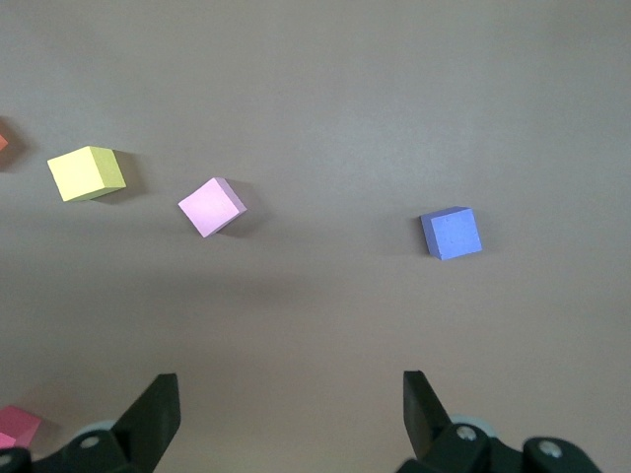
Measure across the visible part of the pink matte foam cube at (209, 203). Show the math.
Actual size ≈ 5.9 cm
Edge pixels: (199, 189), (225, 224)
Size in the image = √((225 - 199)² + (224 - 189)²) = 44 px
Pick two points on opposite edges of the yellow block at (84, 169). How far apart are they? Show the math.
Actual size ≈ 6.6 cm
Edge pixels: (78, 150), (94, 197)
Size in the image = √((94 - 78)² + (197 - 150)²) = 50 px
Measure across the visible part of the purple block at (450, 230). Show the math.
Actual size ≈ 6.7 cm
Edge pixels: (445, 209), (457, 256)
Size in the image = √((457 - 445)² + (256 - 209)²) = 49 px
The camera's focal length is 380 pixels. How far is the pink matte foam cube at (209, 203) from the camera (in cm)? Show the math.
Depth = focal length · actual size / size in the image = 380 · 5.9 / 44 = 51.0 cm
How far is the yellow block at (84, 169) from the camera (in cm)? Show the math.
Depth = focal length · actual size / size in the image = 380 · 6.6 / 50 = 50.2 cm
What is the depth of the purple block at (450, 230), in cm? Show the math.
Depth = focal length · actual size / size in the image = 380 · 6.7 / 49 = 52.0 cm
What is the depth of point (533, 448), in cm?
9.6
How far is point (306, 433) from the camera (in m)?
0.631
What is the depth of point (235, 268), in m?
0.595
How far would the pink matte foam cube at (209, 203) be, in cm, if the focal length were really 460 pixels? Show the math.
Depth = focal length · actual size / size in the image = 460 · 5.9 / 44 = 61.7 cm
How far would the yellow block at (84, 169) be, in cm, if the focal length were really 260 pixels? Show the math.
Depth = focal length · actual size / size in the image = 260 · 6.6 / 50 = 34.3 cm
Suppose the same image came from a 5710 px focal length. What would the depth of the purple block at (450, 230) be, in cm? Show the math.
Depth = focal length · actual size / size in the image = 5710 · 6.7 / 49 = 780.8 cm
